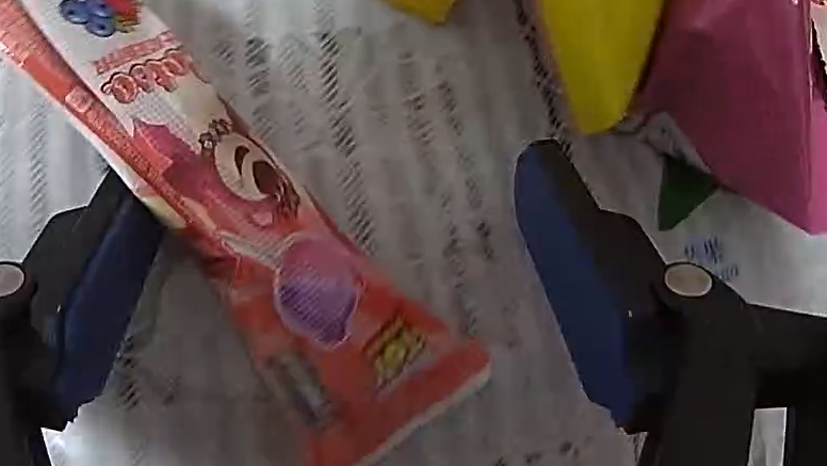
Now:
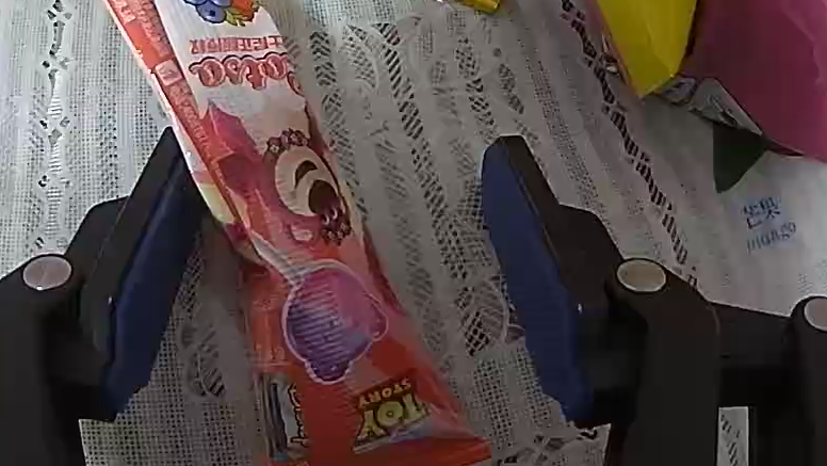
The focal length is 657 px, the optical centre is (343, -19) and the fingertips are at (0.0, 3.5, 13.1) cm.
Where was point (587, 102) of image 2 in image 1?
[531, 126]
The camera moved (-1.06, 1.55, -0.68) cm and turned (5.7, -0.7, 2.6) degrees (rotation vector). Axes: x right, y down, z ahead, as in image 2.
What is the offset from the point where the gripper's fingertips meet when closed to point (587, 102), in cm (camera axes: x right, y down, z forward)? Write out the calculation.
Match in image 1: (531, 126)
Lens distortion: large, but it has little effect on this depth
Corrected for the turn = (531, 126) rotated by (-5.7, 0.7, -2.6) degrees = (553, 188)
Parallax in y = 188 - 102 = 86 px
Pixels from centre = 188 - (-19) = 207 px
Depth = (focal length · move down - pixels from centre · move ahead) / parallax = (657 · 1.55 - 207 · (-0.68)) / 86 = (1018.35 - (-140.76)) / 86 = 1159.11 / 86 = 13.5 cm
Right of the camera ≈ 5.3 cm
Down from the camera ≈ 2.6 cm
From the fingertips = (right, down, depth) - fingertips = (5.3, 2.6, 13.5) - (0.0, 3.5, 13.1) = (5.3, -0.9, 0.4) cm
Would the fingertips close on that exact spot? no
